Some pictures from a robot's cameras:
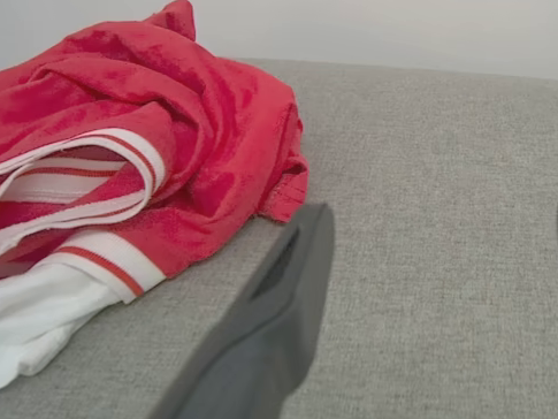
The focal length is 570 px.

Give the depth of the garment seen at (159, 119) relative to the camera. 27.1 centimeters
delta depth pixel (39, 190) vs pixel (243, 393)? 19.2 centimeters
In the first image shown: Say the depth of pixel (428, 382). 22.3 centimeters
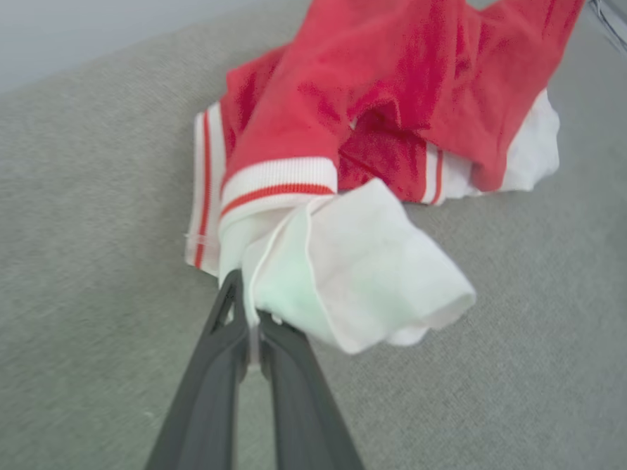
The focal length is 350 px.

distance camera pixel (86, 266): 16.2 centimeters
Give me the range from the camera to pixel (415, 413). 18.6 centimeters
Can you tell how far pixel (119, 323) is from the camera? 15.6 centimeters
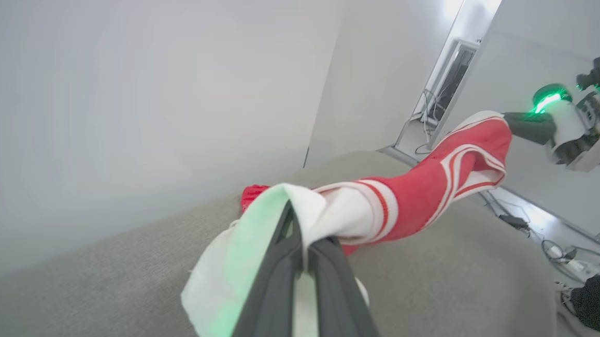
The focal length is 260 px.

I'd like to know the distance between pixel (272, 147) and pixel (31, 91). 42.5 centimeters
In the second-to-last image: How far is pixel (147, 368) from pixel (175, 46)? 22.3 centimeters
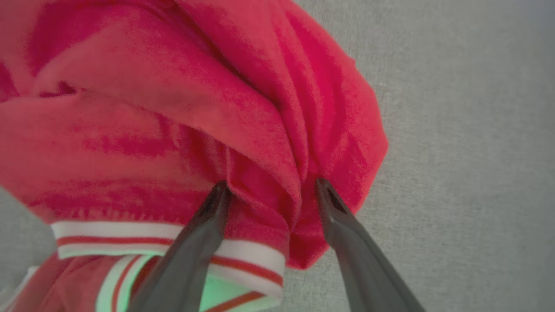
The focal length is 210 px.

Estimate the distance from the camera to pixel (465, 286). 16.0 centimeters
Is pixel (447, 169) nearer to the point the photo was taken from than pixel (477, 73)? Yes
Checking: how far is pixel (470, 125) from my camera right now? 18.7 centimeters
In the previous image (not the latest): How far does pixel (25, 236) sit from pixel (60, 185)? 9.0 centimeters
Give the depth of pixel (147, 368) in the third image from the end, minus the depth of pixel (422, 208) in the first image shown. -14.1 centimeters
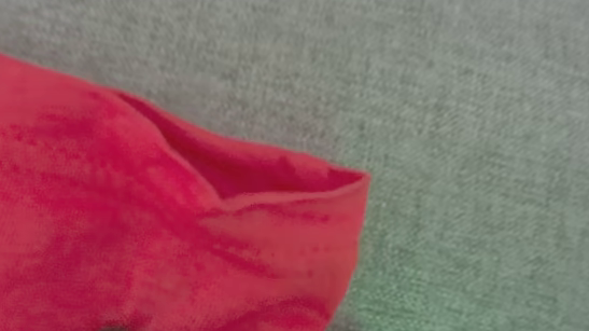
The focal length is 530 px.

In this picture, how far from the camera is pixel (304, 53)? 13.0 centimeters
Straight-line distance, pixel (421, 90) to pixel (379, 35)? 1.6 centimeters
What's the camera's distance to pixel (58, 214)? 9.4 centimeters
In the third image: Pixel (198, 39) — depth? 39.1 centimeters
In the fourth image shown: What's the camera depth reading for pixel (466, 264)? 16.2 centimeters
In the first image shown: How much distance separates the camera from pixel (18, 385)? 26.4 centimeters
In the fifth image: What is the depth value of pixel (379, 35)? 13.6 centimeters
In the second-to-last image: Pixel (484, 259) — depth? 16.4 centimeters
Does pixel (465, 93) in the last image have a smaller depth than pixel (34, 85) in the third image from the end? Yes
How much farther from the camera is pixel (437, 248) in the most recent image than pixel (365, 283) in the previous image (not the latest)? 6.9 centimeters
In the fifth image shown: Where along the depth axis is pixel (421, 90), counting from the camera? 13.5 centimeters
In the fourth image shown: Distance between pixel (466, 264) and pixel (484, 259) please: 1.8 centimeters
